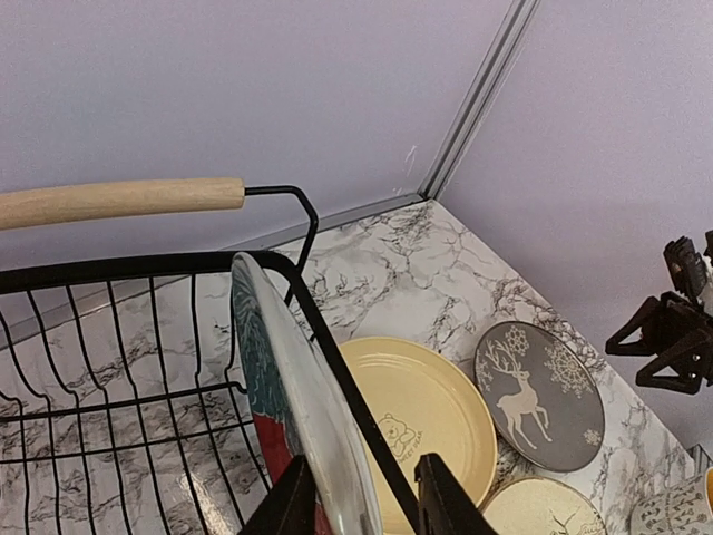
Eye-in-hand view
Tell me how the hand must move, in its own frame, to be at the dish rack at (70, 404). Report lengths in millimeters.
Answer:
253 mm left, 113 mm down, 113 mm forward
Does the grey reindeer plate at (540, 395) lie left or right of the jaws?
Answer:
right
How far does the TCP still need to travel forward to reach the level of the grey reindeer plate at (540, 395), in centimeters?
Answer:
26.0 cm
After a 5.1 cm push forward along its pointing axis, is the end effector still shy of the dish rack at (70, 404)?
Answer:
yes
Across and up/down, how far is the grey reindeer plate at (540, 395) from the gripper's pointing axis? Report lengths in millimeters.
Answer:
219 mm right, 220 mm down
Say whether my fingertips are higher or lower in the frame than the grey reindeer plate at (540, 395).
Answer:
lower
